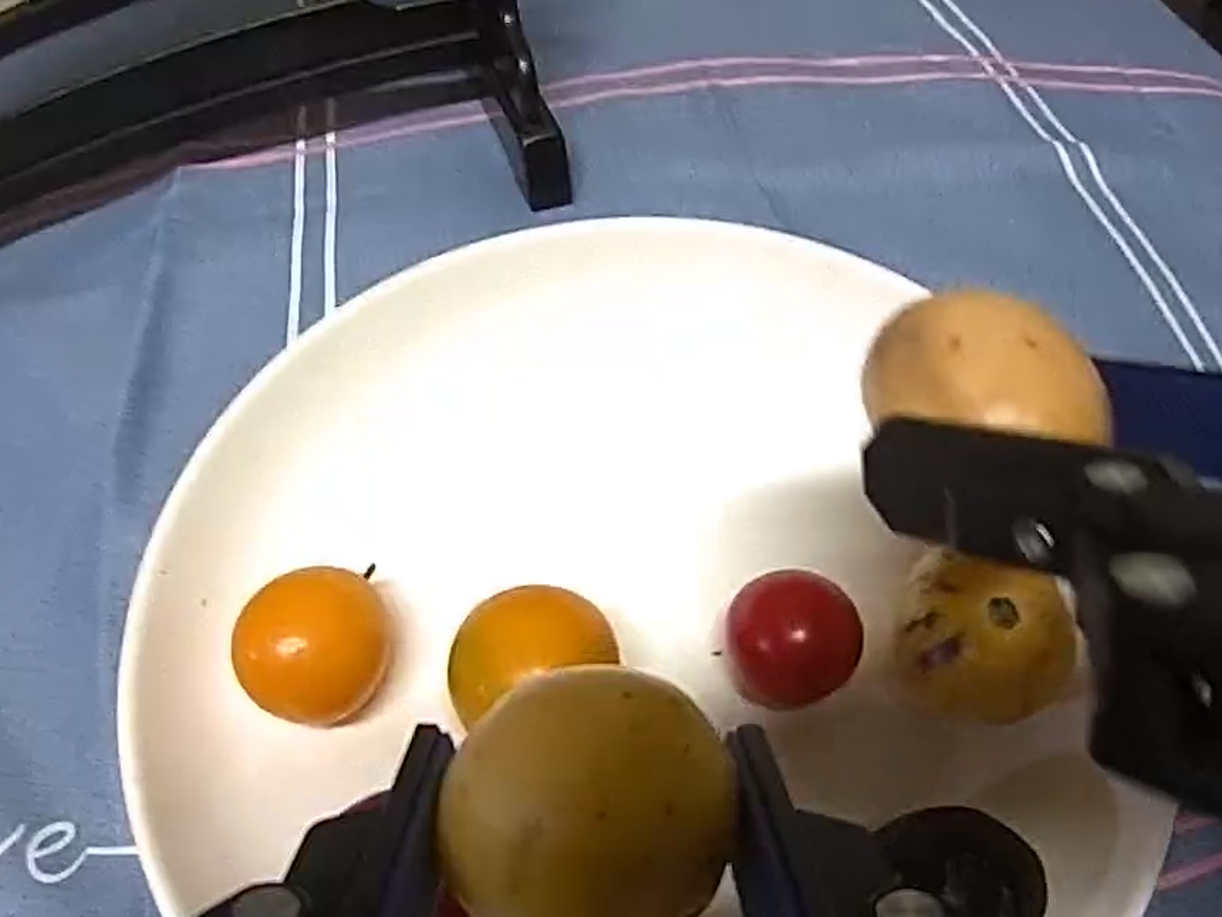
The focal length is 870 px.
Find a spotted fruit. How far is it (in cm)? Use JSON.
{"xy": [983, 639], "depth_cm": 17.8}
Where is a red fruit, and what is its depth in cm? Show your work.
Position in the image: (792, 639)
Edges: (726, 664), (857, 612)
Apparent span = √((857 − 726)² + (664 − 612)²) = 141 px
Physical span ≈ 3.2 cm
Distance from the camera = focal length × physical span ÷ apparent span = 870 × 3.2 ÷ 141 = 19.7 cm
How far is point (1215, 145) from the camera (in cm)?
31.2
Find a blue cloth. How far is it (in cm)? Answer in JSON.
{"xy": [870, 77], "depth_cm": 32.9}
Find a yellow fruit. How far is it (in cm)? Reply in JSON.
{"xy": [588, 809], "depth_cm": 9.2}
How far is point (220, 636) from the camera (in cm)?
20.2
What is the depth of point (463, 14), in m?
0.303
